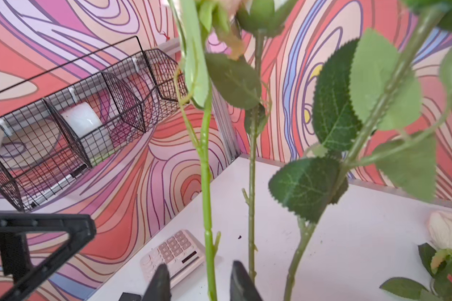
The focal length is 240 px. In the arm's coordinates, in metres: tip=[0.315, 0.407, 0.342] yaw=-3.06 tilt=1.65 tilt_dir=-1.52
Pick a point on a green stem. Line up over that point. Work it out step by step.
Green stem: at (430, 15)
Going straight down, the gripper lands: below the picture
Error right in the picture ≈ 0.122 m
Error up in the picture ≈ 0.041 m
Picture right, in the arm's axes = (cos(yaw), sin(yaw)) = (cos(-3.06), sin(-3.06)) = (-0.997, -0.082)
Picture up, in the arm's axes = (-sin(yaw), cos(yaw)) = (0.082, -0.997)
Move = error right × picture right + error up × picture up = 0.122 × (-0.997, -0.082) + 0.041 × (0.082, -0.997) = (-0.118, -0.051) m
New position = tip + move = (0.315, 0.407) + (-0.118, -0.051) = (0.197, 0.356) m
Distance to move = √((-0.118)² + (-0.051)²) = 0.129 m
Lined up to begin with (within 0.02 m)? 0.129 ≥ 0.02, so no
